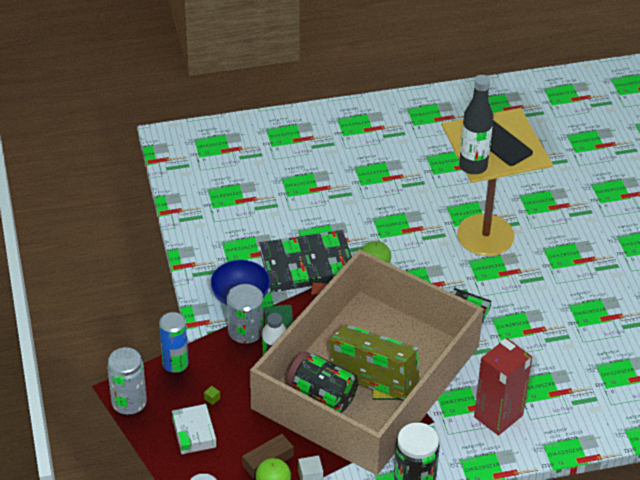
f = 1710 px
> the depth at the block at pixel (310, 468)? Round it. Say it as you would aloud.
Three hundred thirty centimetres
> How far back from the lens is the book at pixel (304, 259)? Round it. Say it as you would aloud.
Three hundred seventy-one centimetres
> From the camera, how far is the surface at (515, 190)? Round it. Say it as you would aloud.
Three hundred ninety-one centimetres
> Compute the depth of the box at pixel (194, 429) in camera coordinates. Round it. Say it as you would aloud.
Three hundred thirty-eight centimetres
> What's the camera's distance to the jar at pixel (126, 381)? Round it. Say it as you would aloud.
Three hundred thirty-six centimetres
